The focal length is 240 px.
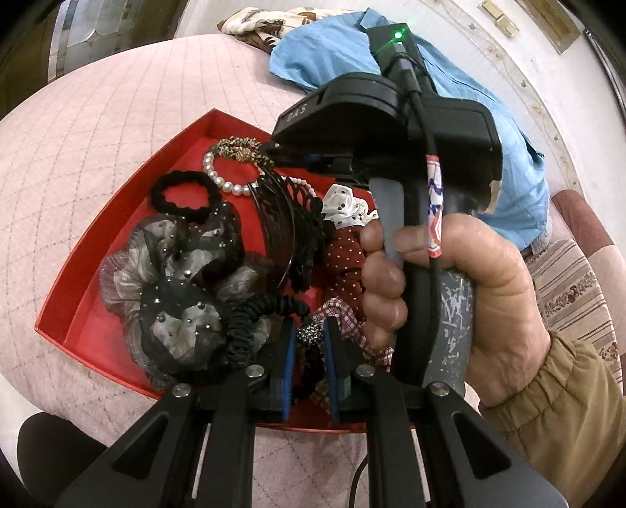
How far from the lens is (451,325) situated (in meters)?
0.087

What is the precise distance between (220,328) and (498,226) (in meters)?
0.839

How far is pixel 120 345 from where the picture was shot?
96 millimetres

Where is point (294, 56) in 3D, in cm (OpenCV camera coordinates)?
(-3.8, -47.0, 39.7)

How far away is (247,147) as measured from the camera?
0.207m

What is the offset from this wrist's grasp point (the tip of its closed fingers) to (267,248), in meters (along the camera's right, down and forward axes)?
(-0.031, -0.045, 0.042)

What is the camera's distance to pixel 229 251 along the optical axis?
116mm

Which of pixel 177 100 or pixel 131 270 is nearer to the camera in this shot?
pixel 131 270

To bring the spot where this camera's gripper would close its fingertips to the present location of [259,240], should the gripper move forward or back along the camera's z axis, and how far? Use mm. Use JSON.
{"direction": "forward", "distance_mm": 53}

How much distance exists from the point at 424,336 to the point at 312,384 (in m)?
0.064

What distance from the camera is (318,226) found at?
6.89 inches

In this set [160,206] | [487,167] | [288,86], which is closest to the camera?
[487,167]

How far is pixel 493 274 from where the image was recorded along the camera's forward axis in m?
0.079

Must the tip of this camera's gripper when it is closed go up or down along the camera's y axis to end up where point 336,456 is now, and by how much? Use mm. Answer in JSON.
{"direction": "down", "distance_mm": 105}

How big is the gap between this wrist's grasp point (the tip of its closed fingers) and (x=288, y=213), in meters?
0.080

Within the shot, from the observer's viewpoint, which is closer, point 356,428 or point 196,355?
point 196,355

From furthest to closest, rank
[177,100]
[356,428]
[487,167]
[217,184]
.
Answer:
[177,100] > [217,184] > [356,428] > [487,167]

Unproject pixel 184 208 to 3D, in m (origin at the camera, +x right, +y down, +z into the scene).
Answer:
(-0.088, -0.037, 0.147)

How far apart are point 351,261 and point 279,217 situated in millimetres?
62

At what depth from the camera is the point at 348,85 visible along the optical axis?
3.00 inches

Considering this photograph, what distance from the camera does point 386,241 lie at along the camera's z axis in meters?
0.109

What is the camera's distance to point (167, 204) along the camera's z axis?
0.461ft

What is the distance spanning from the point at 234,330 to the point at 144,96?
1.056ft

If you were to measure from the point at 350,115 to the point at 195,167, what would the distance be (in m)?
0.156

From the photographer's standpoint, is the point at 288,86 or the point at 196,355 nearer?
the point at 196,355

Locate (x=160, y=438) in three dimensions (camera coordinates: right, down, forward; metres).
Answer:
(-0.044, 0.052, 0.046)

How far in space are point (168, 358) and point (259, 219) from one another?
134 millimetres
